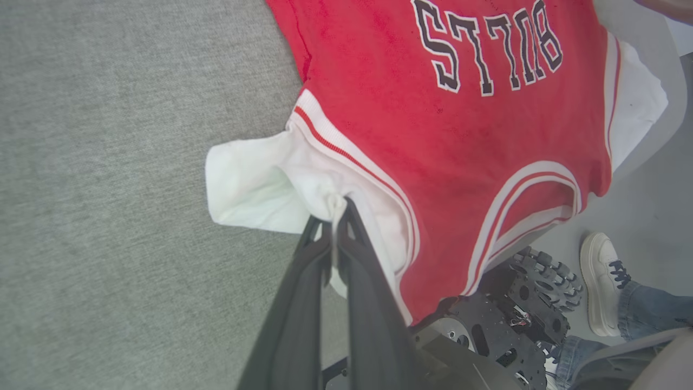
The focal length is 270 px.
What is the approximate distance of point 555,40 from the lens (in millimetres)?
234

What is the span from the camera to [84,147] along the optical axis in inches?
4.60

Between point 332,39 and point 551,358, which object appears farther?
point 551,358

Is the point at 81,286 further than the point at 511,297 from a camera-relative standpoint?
No

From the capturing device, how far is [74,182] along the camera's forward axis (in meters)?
0.115

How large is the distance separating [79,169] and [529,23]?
1.072 feet

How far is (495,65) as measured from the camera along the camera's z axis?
0.201 meters

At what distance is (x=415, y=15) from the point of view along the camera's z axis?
0.591ft

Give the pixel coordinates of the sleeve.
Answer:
(260, 189)

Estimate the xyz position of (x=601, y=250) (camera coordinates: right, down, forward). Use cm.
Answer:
(73.9, 18.3, 72.7)

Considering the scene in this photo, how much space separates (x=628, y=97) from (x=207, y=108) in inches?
15.75

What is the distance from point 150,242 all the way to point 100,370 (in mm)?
65

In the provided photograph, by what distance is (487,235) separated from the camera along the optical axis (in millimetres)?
195

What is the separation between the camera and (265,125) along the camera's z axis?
145 mm

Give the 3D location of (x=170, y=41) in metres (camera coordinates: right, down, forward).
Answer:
(-0.089, -0.075, 0.131)

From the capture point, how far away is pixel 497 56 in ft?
0.662

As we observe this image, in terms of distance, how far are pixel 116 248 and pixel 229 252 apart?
50mm
